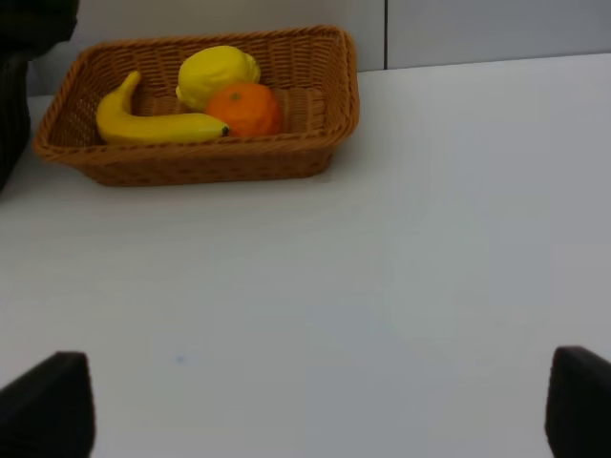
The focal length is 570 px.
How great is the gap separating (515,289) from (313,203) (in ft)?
0.63

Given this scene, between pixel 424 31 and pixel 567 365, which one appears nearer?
pixel 567 365

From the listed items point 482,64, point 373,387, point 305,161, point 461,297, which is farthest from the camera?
point 482,64

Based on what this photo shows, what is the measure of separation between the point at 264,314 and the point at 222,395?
7.3 cm

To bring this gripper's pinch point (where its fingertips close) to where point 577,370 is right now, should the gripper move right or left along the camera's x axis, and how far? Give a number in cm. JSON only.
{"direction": "right", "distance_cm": 4.5}

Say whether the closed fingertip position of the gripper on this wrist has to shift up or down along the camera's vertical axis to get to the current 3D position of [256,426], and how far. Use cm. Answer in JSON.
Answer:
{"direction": "down", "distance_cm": 10.2}

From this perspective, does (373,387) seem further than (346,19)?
No

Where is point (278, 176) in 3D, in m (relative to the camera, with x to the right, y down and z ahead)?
(-0.026, -0.054, 0.560)

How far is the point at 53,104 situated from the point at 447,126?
39.3cm

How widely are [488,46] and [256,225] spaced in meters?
0.34

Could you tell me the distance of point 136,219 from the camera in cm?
54.9

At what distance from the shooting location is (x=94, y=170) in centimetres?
54.1

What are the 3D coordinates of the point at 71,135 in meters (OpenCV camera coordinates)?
(-0.227, -0.094, 0.563)

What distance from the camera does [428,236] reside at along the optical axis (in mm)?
496

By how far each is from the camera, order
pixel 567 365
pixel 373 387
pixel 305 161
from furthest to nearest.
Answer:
pixel 305 161, pixel 373 387, pixel 567 365

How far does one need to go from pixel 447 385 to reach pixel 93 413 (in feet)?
1.06

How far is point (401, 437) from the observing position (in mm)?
380

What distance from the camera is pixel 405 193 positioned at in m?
0.53

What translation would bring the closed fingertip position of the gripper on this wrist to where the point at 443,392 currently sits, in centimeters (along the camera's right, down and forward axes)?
(9.1, 8.0, 27.8)

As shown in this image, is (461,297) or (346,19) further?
(346,19)

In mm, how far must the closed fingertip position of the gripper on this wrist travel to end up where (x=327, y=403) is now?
295

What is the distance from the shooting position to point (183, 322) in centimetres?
46.2

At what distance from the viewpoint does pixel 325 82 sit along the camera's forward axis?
2.056 ft

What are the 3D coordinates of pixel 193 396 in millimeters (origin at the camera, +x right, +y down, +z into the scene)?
(-80, 118, 417)

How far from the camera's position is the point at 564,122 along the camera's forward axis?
577 mm

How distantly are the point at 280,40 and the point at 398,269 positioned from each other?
0.979 feet

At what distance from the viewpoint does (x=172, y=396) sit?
1.373ft
